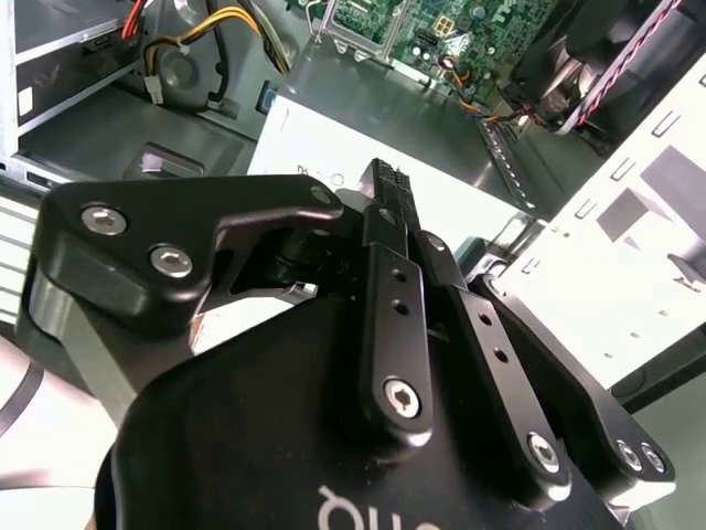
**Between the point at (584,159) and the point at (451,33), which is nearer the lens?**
The point at (584,159)

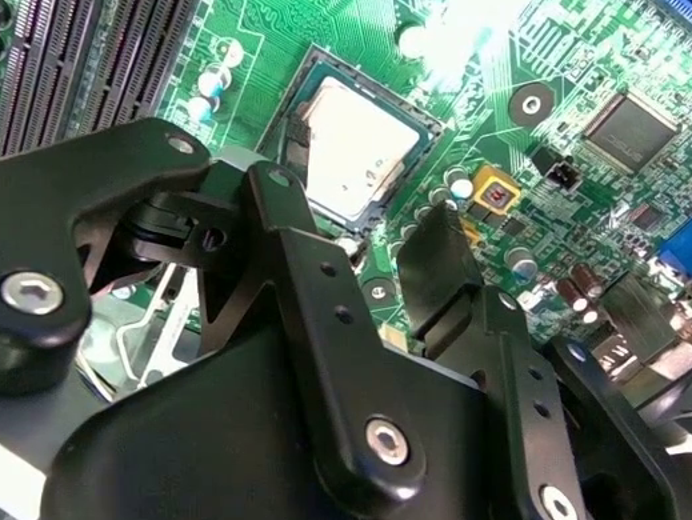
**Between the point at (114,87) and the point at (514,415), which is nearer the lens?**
The point at (514,415)

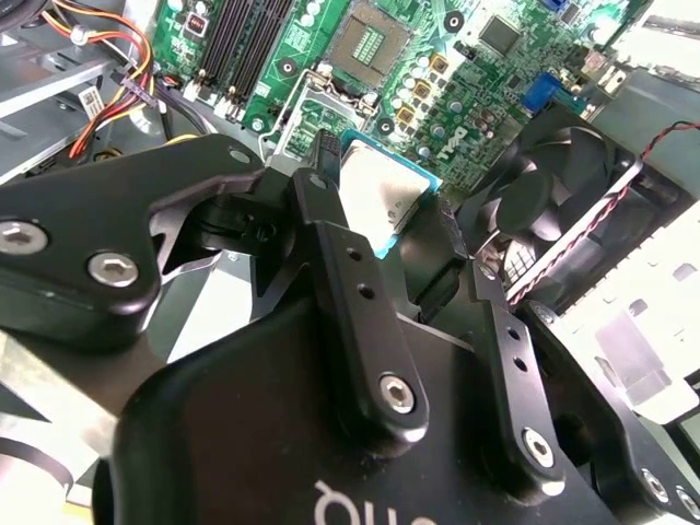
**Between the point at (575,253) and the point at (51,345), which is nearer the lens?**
The point at (51,345)

